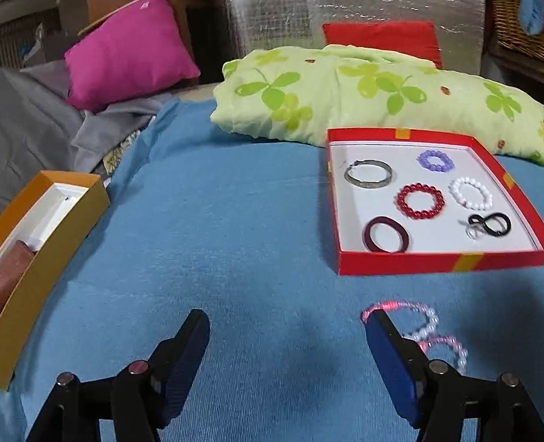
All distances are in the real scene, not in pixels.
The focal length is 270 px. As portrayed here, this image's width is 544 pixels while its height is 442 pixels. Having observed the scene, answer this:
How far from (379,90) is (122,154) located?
20.22 inches

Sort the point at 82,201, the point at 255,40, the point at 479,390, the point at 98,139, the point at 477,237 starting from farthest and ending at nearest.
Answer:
1. the point at 255,40
2. the point at 98,139
3. the point at 82,201
4. the point at 477,237
5. the point at 479,390

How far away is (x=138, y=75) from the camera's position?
58.4 cm

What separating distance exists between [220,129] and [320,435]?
458 mm

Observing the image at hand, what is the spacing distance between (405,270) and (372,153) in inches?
8.76

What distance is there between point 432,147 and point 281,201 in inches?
10.75

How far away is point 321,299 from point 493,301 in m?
0.167

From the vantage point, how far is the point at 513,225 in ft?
0.772

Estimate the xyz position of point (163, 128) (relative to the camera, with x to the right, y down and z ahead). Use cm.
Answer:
(-23.8, -20.6, 53.6)

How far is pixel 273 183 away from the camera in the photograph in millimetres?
363

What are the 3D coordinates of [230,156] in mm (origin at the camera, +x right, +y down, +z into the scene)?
(-72, -110, 450)

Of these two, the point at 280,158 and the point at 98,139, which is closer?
the point at 280,158

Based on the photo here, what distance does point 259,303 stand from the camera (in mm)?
223

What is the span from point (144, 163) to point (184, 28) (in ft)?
1.830

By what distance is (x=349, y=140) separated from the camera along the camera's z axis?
16.20 inches

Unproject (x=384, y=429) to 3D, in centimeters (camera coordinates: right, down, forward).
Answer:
(7.5, 14.0, 13.0)

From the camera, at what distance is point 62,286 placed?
27.4 centimetres

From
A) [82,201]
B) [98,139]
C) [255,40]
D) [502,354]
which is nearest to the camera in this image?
[502,354]

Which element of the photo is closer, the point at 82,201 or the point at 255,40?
the point at 82,201

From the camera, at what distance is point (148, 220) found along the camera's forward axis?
0.343 meters

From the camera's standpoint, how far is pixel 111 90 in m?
0.567

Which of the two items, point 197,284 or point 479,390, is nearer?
point 479,390

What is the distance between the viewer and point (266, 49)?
35.24 inches
